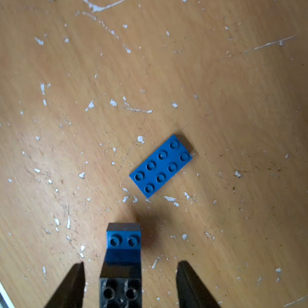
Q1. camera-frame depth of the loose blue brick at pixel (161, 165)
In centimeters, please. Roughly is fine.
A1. ~22 cm

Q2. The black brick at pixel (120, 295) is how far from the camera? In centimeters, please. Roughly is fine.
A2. ~14 cm

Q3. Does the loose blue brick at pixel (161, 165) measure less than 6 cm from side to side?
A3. yes

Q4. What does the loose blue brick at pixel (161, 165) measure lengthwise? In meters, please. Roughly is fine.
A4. ~0.06 m

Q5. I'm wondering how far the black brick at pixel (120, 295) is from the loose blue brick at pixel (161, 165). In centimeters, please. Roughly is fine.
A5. ~12 cm

